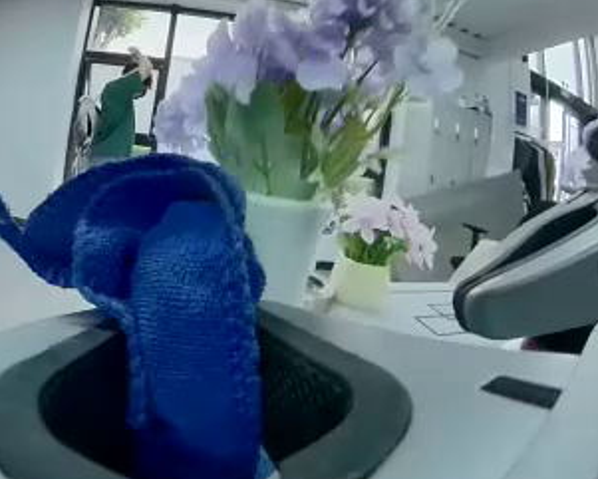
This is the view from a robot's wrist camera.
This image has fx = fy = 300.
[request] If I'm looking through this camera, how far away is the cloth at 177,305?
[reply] roughly 2.7 inches
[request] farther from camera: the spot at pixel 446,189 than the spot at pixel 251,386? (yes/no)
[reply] yes
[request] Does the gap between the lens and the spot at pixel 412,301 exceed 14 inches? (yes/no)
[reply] yes
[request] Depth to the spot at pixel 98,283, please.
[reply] roughly 2.9 inches
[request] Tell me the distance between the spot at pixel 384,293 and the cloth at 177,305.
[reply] roughly 22.2 inches
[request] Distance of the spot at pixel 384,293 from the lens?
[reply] roughly 23.4 inches
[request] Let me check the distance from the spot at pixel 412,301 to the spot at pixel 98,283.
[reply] roughly 25.7 inches
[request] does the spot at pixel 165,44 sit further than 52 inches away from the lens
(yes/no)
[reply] yes
